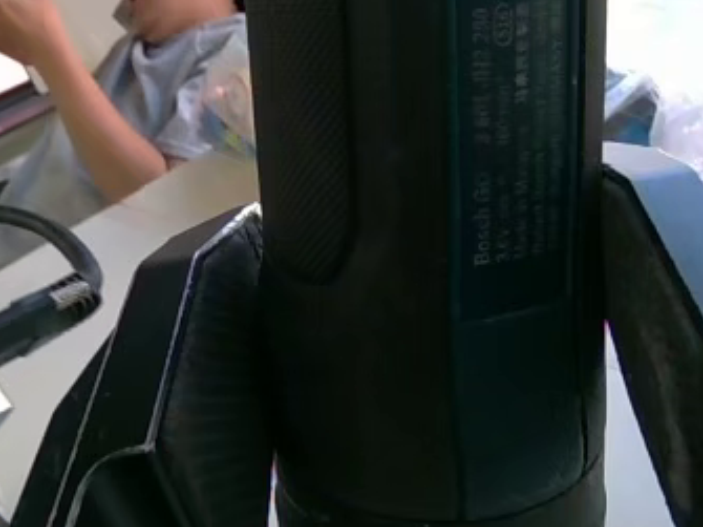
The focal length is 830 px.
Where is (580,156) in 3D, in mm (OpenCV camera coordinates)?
(21, -10, 74)

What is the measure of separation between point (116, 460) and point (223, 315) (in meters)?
0.019

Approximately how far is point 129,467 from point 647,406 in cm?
4.5

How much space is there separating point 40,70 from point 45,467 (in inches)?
36.22

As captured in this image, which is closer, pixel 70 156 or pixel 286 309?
pixel 286 309

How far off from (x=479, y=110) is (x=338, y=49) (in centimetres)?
1.3

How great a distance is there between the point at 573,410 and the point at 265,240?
0.115 feet

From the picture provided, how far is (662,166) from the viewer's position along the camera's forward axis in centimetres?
7.8

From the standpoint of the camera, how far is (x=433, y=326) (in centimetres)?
7.6

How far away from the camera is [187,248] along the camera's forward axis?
0.083 m

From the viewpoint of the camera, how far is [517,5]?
6.6 centimetres

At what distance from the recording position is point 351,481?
0.280 ft

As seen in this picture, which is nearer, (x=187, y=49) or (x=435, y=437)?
(x=435, y=437)

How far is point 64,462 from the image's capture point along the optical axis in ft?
0.211

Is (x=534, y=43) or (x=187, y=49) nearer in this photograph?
(x=534, y=43)

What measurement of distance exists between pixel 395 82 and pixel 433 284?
0.73 inches

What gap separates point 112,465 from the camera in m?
0.062

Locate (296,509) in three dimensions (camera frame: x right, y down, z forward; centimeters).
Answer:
(-0.6, 2.6, 9.2)

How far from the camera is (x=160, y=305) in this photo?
0.075 metres

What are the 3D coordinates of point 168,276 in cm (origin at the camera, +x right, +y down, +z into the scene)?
(-1.7, 0.1, 7.8)

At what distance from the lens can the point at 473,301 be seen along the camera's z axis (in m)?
0.075
